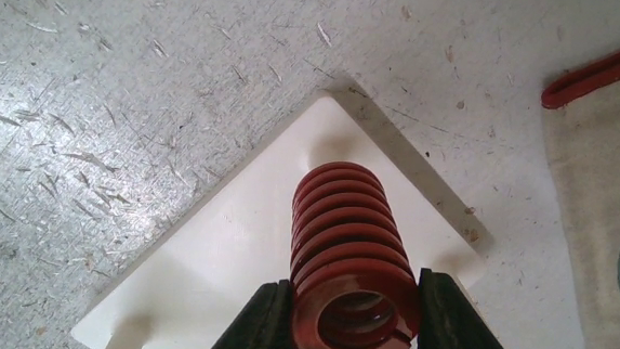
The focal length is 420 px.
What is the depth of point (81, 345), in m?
0.207
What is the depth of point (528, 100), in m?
0.194
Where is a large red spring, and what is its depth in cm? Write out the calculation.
Pixel: (357, 307)
Endpoints: (291, 268), (409, 266)
Span in the image = √((409 - 291)² + (268 - 266)²) = 118 px
Actual span ≈ 2.7 cm
Distance from the camera = focal length · actual span / span in the image = 420 · 2.7 / 118 = 9.6 cm
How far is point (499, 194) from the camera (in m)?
0.208
